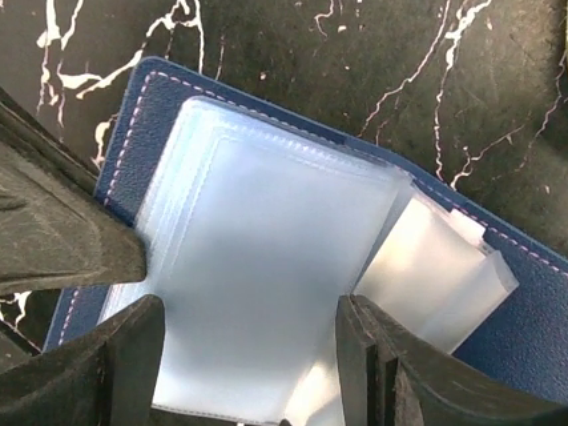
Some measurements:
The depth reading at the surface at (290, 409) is 16.7 centimetres.
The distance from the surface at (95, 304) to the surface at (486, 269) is 10.9 centimetres.
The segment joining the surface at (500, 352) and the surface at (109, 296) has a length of 11.2 centimetres.
